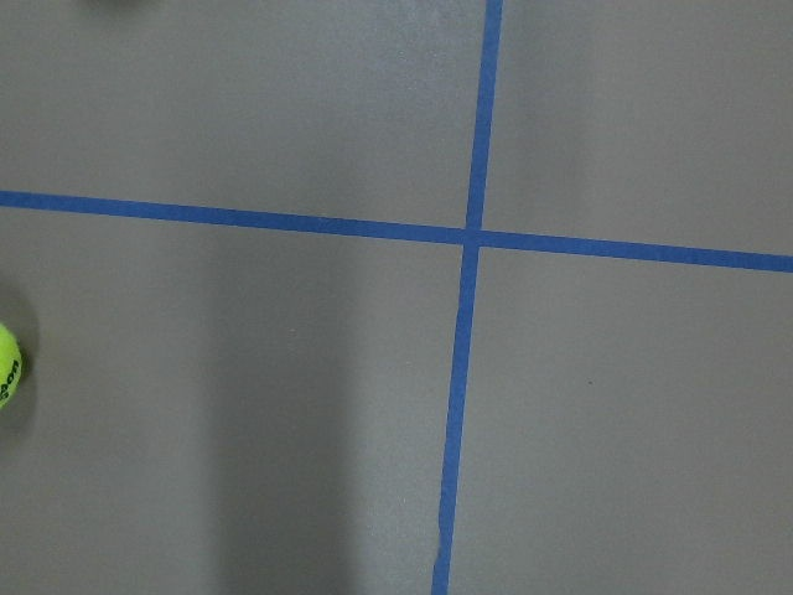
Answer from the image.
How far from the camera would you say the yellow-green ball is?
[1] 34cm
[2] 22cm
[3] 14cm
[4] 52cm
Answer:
1
